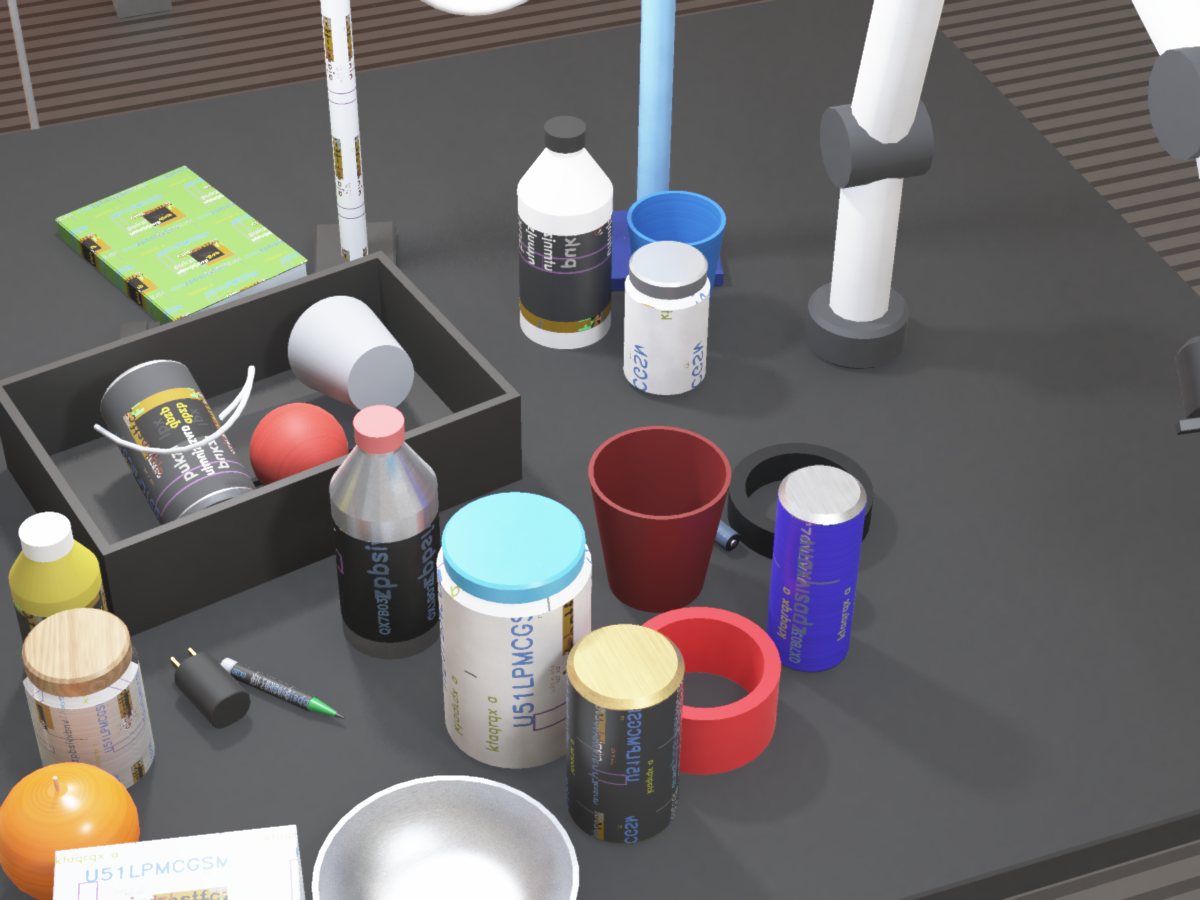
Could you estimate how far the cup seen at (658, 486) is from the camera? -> 1.43m, roughly.
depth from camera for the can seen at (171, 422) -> Close to 1.42m.
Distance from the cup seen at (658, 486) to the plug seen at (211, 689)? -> About 0.32m, straight-line.
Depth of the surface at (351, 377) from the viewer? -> Close to 1.48m.
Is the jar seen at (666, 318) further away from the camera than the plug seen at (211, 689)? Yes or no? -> Yes
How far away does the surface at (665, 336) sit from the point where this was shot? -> 1.54m or so.
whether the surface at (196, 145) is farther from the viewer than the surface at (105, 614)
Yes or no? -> Yes
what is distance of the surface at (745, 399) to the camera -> Somewhere near 1.58m.
